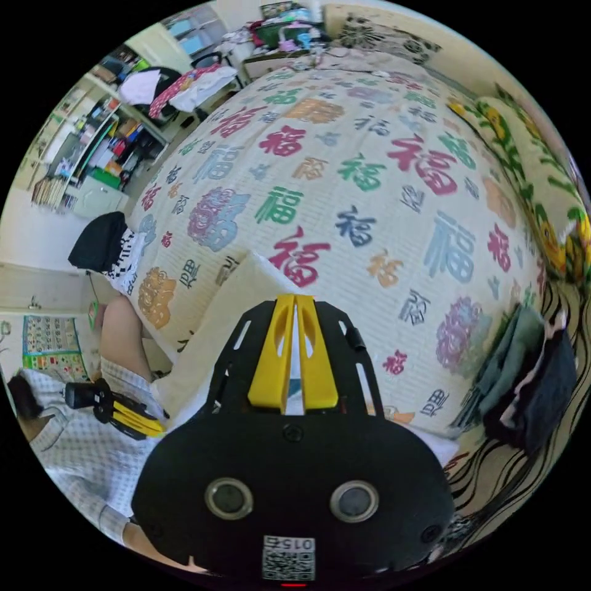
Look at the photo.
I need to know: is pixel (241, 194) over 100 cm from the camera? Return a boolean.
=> false
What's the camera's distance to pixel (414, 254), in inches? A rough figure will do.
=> 13 in
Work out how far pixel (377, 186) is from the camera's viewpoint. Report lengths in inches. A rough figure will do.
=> 14 in
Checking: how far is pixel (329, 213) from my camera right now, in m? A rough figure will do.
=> 0.37 m
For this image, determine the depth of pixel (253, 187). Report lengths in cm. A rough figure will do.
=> 41 cm
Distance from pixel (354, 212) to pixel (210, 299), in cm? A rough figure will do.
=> 41 cm
